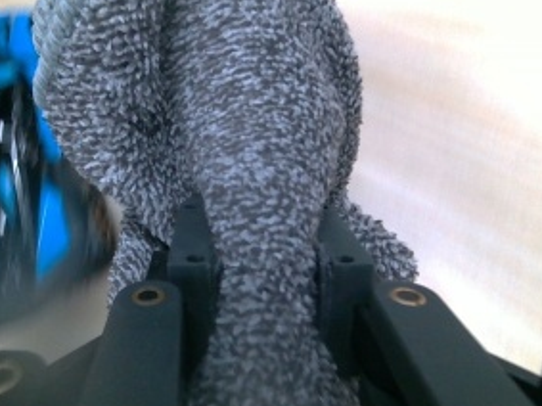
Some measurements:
> How much extra distance from the camera does pixel <435, 54> have compared with pixel <322, 355>?
Around 0.114 metres
> So how far away from us is the cloth at <242, 119> in this picture?
Around 0.075 metres
> So how far away from us is pixel <395, 405> in this picture?
Around 0.063 metres
> Tell me how far it is between the cloth at <242, 119> and pixel <322, 355>.
Around 0.042 metres
